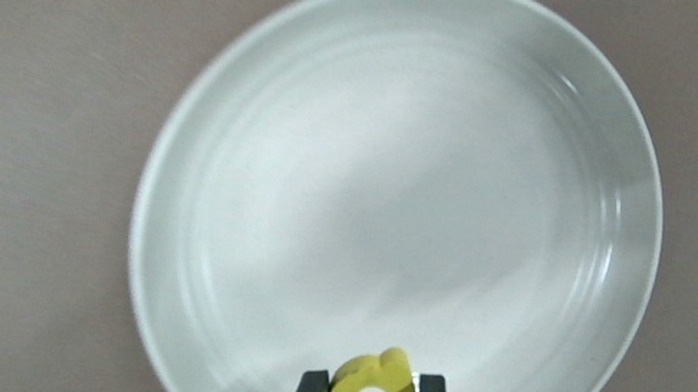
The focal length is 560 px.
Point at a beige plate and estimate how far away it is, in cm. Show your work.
Position in the image: (395, 218)
Endpoints: (135, 202), (660, 227)
Size in pixels = √((660 - 135)² + (227 - 202)²) = 526 px
Real size ≈ 19.6 cm
Depth = focal length · real size / size in pixels = 560 · 19.6 / 526 = 20.9 cm
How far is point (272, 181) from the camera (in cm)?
20.0
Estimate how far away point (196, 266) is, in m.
0.19
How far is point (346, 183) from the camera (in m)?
0.21
